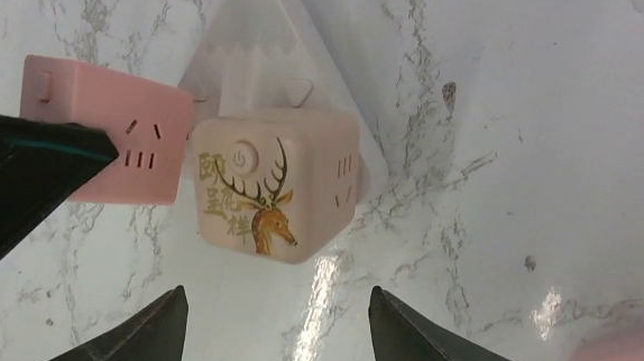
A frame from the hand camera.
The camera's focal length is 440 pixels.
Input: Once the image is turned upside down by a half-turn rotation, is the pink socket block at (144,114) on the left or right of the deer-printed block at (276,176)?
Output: right
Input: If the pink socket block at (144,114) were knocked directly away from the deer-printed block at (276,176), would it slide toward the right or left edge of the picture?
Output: left
